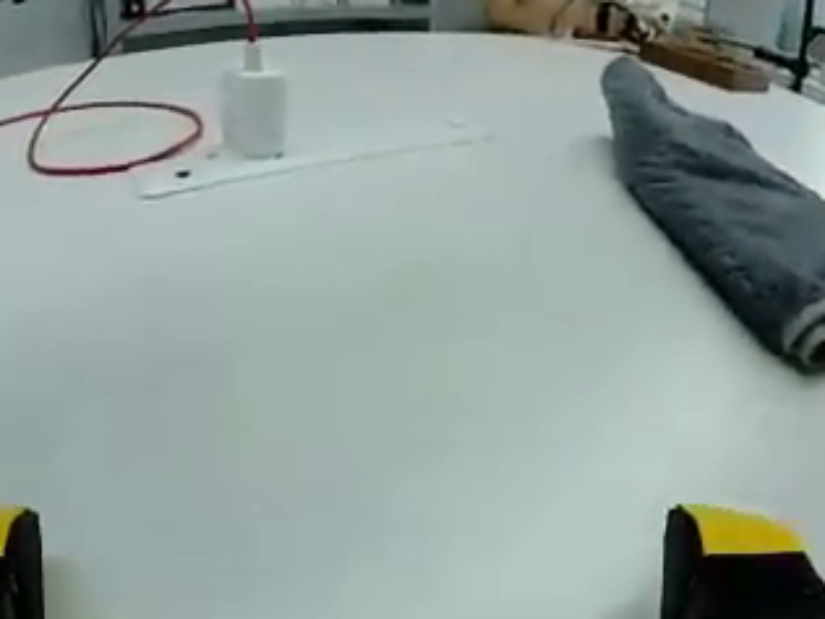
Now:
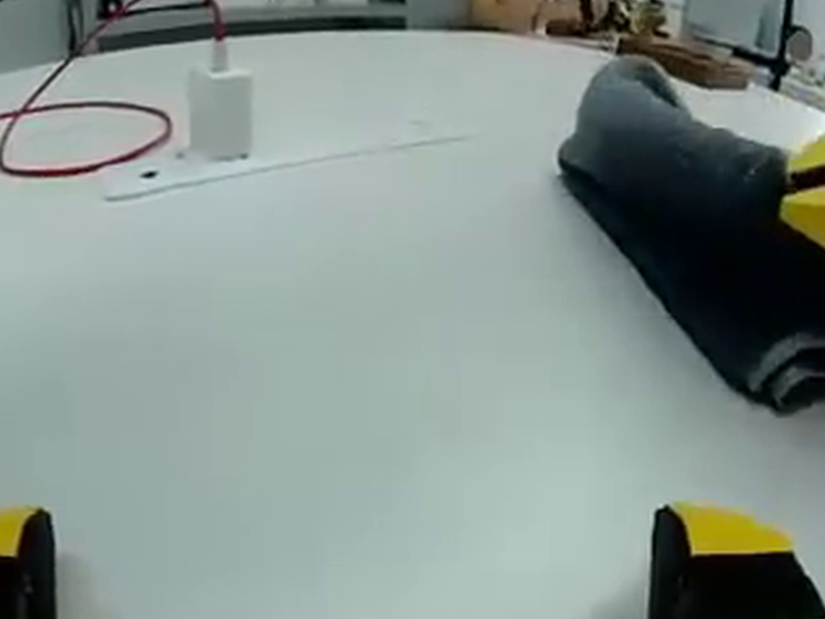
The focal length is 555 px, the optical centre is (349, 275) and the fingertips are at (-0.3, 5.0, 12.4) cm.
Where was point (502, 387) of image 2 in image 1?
[532, 382]
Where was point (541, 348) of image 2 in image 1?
[572, 343]
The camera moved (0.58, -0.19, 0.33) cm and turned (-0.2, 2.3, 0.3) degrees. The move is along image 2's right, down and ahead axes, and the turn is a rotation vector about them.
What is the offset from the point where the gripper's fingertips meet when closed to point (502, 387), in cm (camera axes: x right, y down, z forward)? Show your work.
Match in image 1: (532, 382)
Lens distortion: too large to triangulate
Depth by eye: about 18.2 cm
Right of the camera: about 5.2 cm
Down from the camera: about 3.8 cm
Offset = (right, down, depth) - fingertips = (5.2, 3.8, 18.2) - (-0.3, 5.0, 12.4) = (5.5, -1.2, 5.8) cm
Would closing now pinch that exact spot? no
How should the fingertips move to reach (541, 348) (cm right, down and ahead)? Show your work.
Match in image 1: (572, 343)
Lens distortion: small
Without the rotation = (572, 343) rotated by (0.2, -2.3, -0.3) degrees = (547, 339)
Shift in y = 339 - 348 = -9 px, too small to triangulate
Depth by eye: about 20.1 cm
Right of the camera: about 7.3 cm
Down from the camera: about 2.8 cm
Offset = (right, down, depth) - fingertips = (7.3, 2.8, 20.1) - (-0.3, 5.0, 12.4) = (7.6, -2.2, 7.7) cm
Would closing now pinch that exact spot? no
